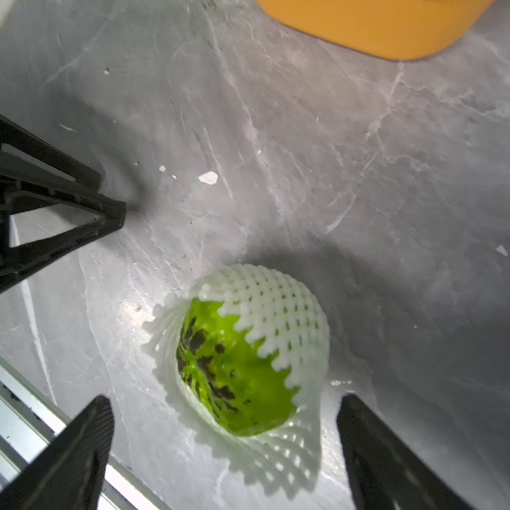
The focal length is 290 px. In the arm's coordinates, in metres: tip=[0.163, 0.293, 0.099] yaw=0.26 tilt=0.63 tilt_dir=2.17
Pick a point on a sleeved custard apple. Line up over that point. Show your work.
Sleeved custard apple: at (233, 375)
Going straight down, the gripper lands at: (229, 391)
Gap right in the image ≈ 0.002 m
Gap up in the image ≈ 0.006 m
Image right, in the arm's axes = (cos(yaw), sin(yaw)) = (cos(0.26), sin(0.26)) = (0.966, 0.257)
Image up, in the arm's axes = (-sin(yaw), cos(yaw)) = (-0.257, 0.966)
Move = gap right × image right + gap up × image up = 0.002 × (0.966, 0.257) + 0.006 × (-0.257, 0.966) = (0.000, 0.006) m
Goal = tip + move = (0.163, 0.293) + (0.000, 0.006) = (0.163, 0.299) m
Length of the move = √(0.000² + 0.006²) = 0.006 m
Lined up to begin with (within 0.02 m)? 0.006 < 0.02, so yes
